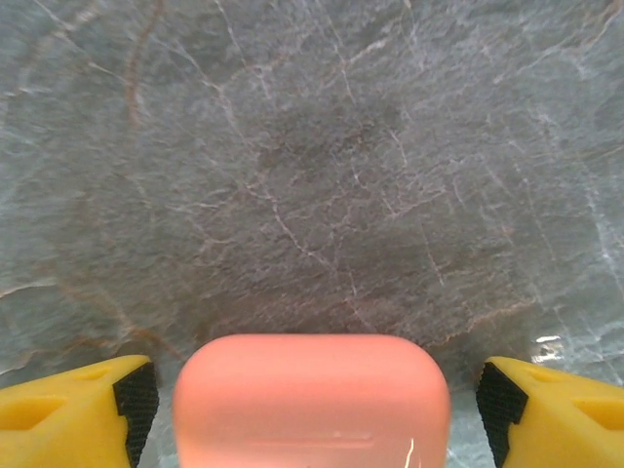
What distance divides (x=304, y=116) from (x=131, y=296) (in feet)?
0.196

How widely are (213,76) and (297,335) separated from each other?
60 millimetres

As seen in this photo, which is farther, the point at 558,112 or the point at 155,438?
the point at 155,438

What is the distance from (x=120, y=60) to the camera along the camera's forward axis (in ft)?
0.265

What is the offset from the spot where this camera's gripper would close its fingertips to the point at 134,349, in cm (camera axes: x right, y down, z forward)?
(-4.6, -0.5, 0.2)

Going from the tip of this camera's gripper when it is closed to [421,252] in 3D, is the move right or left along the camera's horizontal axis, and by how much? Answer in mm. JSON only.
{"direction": "right", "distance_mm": 24}

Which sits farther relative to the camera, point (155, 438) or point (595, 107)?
point (155, 438)

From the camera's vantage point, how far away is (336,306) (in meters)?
0.091

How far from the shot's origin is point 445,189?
0.084 metres

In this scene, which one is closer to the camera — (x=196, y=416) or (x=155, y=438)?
(x=196, y=416)

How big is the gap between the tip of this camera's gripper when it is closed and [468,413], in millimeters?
40

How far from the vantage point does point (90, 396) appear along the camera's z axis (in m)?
0.070

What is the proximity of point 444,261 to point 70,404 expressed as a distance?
80 mm

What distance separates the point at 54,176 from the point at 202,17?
0.049 metres

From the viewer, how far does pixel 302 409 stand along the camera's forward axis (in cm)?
7.6

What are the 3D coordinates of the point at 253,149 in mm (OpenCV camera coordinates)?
(-14, -18, 84)

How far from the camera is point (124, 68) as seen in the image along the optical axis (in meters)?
0.081

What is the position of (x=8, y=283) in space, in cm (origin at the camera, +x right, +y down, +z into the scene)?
(-7.5, 1.3, 9.2)

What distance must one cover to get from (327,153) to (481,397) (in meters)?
0.069

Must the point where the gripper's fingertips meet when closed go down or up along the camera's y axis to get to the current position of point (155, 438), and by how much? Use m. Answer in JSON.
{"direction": "down", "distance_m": 0.020}

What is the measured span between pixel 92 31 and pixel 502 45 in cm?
8.6

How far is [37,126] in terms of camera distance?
84 mm

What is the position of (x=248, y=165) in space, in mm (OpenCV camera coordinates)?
(-15, -15, 85)

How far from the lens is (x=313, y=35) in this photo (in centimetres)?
7.9

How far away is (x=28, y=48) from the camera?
0.081m
